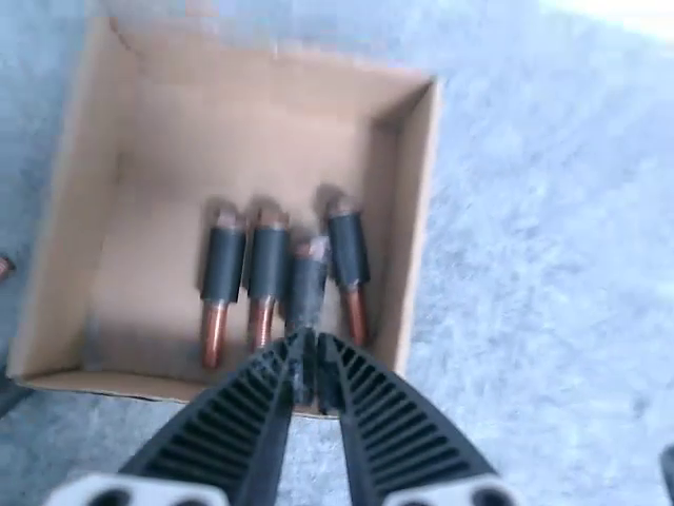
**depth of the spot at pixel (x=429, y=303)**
252 millimeters

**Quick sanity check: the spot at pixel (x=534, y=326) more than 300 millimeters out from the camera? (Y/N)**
N

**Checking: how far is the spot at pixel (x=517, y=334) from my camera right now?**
256 millimeters

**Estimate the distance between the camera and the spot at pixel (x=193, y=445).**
85 millimeters

